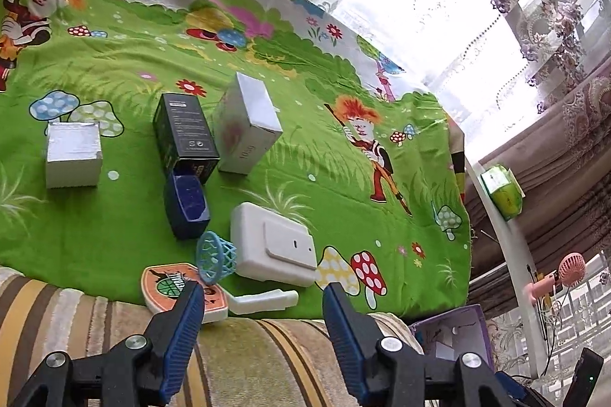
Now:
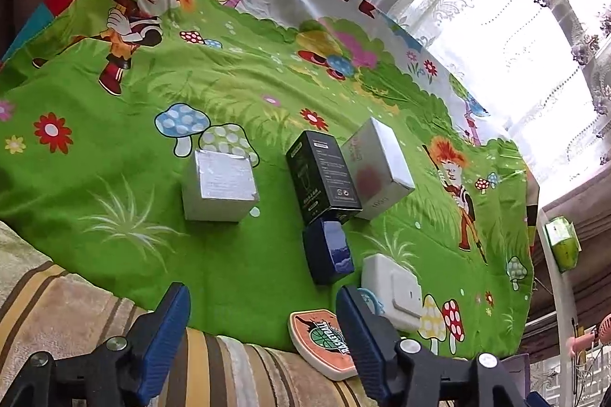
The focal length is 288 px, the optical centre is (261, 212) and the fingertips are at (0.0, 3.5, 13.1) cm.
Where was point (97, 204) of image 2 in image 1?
out of view
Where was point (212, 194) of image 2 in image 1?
[57, 158]
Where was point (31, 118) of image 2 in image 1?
out of view
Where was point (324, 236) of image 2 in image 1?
[174, 189]
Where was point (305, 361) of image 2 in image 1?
[148, 310]
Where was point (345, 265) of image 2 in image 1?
[201, 215]
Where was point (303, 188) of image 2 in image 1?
[163, 148]
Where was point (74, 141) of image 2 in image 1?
out of view
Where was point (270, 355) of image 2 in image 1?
[108, 304]
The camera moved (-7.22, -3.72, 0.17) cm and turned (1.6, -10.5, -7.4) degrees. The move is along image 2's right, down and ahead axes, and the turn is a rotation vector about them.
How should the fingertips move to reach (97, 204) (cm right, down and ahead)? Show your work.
Same point in image 1: out of view, so can't triangulate
Depth ~ 17.0 cm
Right of the camera ~ -10.9 cm
Down from the camera ~ -0.5 cm
From the fingertips = (right, down, depth) - fingertips = (-10.9, -0.5, 17.0) - (0.0, 3.5, 13.1) = (-10.9, -4.0, 3.9) cm
Between the fingers? no
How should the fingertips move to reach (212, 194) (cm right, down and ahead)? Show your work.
Same point in image 1: (57, 158)
Lens distortion: too large to triangulate
Depth ~ 18.1 cm
Right of the camera = (x - centre x) * depth / focal length = (212 - 261) * 18.1 / 288 = -3.1 cm
Down from the camera = (y - centre y) * depth / focal length = (194 - 212) * 18.1 / 288 = -1.1 cm
From the fingertips = (right, down, depth) - fingertips = (-3.1, -1.1, 18.1) - (0.0, 3.5, 13.1) = (-3.1, -4.6, 5.0) cm
Between the fingers? no
